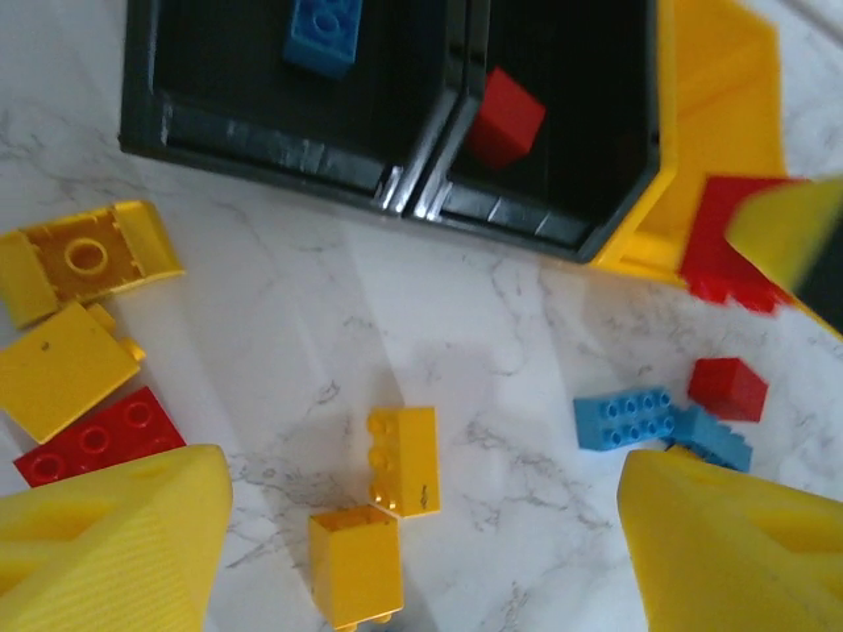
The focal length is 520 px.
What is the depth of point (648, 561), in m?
0.084
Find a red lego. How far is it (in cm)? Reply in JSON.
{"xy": [129, 431], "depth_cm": 19.1}
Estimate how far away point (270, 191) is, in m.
0.249
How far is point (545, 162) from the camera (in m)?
0.331
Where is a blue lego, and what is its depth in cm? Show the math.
Position in the image: (320, 45)
Opposite edges: (289, 31), (356, 40)
Span in pixels = √((356 − 289)² + (40 − 31)²) = 68 px
Actual span ≈ 3.3 cm
Distance = focal length × actual span ÷ span in pixels = 520 × 3.3 ÷ 68 = 25.2 cm
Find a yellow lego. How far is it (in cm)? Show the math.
Position in the image: (402, 454)
Opposite edges: (401, 410), (406, 516)
Span in pixels = √((406 − 401)² + (516 − 410)²) = 106 px
Actual span ≈ 4.7 cm
Distance = focal length × actual span ÷ span in pixels = 520 × 4.7 ÷ 106 = 23.1 cm
